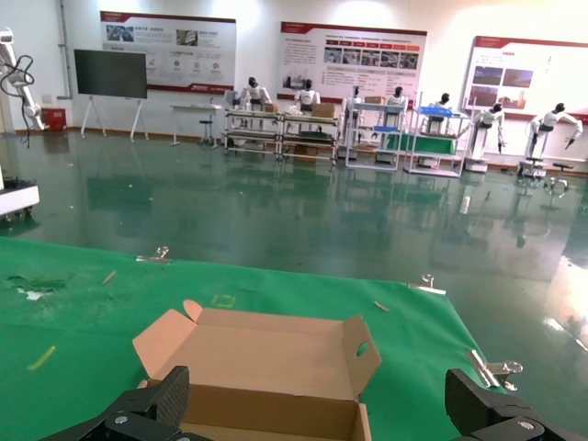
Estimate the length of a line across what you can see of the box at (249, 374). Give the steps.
Actual size ≈ 25.3 cm
Edge pixels: (143, 365), (365, 385)
Size in the image = sqrt((365 - 143)^2 + (385 - 365)^2) = 223 px
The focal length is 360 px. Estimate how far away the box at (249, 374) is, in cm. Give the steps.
Distance from the camera = focal length * actual size / size in the image = 360 * 25.3 / 223 = 40.8 cm
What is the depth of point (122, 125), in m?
6.441
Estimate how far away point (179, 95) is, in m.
6.288
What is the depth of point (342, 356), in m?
0.497
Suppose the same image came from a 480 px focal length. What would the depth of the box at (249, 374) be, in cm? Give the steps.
Distance from the camera = focal length * actual size / size in the image = 480 * 25.3 / 223 = 54.5 cm
